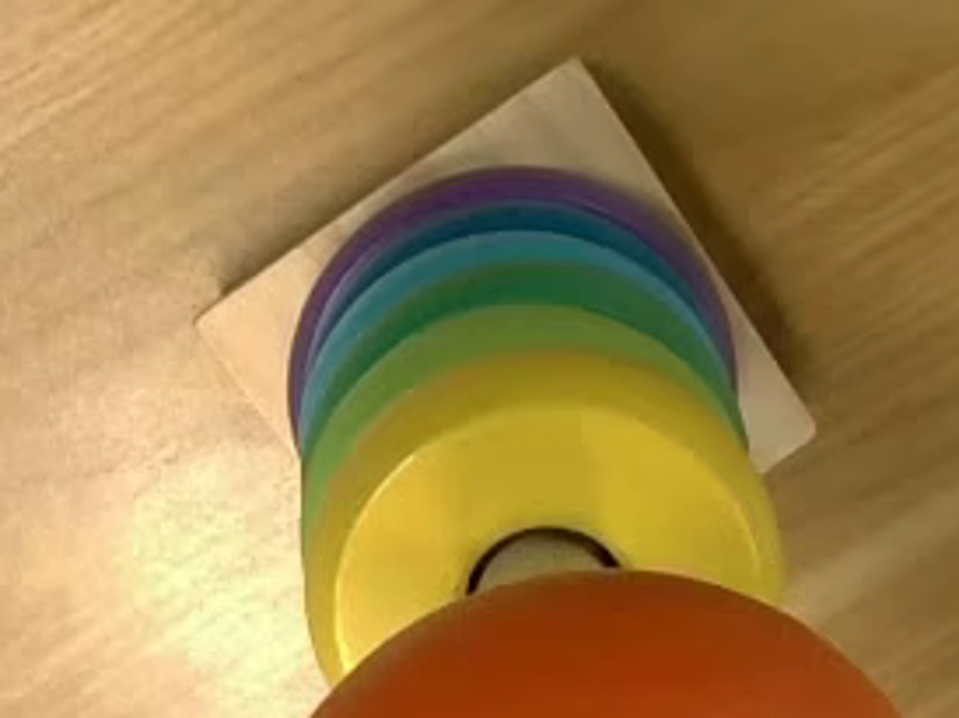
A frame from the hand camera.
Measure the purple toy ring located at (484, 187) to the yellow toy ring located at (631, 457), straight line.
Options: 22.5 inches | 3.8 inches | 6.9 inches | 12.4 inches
3.8 inches

